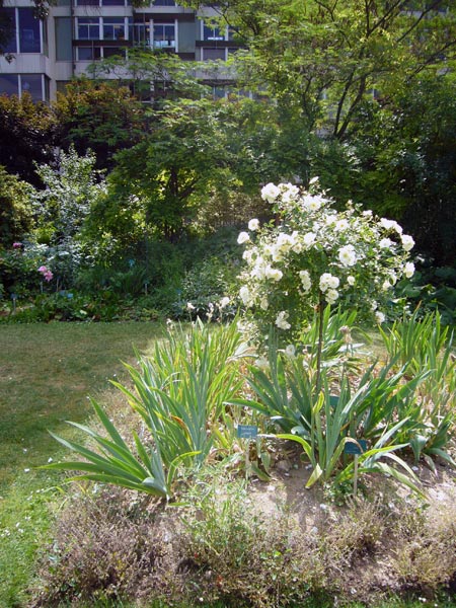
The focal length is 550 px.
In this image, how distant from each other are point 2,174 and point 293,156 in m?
4.99

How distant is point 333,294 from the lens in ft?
9.71

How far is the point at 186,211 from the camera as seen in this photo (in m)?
9.12

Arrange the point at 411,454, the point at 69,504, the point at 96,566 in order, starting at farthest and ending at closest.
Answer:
the point at 411,454
the point at 69,504
the point at 96,566

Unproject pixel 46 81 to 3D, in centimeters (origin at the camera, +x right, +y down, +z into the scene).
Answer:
(-709, -867, 2133)

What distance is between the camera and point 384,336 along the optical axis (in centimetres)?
403

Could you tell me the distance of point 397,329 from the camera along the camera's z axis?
4.46 metres

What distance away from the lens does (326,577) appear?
227 centimetres

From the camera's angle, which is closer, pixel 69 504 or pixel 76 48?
pixel 69 504

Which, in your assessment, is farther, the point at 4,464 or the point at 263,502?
the point at 4,464

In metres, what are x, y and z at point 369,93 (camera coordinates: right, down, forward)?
(2.61, -3.88, 10.09)

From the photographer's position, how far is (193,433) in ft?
9.72

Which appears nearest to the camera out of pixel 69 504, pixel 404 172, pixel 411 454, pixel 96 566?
pixel 96 566

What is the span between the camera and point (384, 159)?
8.58m

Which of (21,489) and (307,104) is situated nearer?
(21,489)

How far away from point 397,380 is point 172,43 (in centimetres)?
2378

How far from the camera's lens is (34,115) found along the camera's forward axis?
1628cm

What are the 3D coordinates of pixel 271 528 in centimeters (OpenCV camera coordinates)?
(19, 98, 239)

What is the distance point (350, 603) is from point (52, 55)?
23.9 m

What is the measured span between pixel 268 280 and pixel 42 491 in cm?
172

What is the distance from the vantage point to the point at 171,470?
104 inches

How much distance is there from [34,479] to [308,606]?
1747 mm

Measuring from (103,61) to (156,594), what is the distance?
29.8 feet
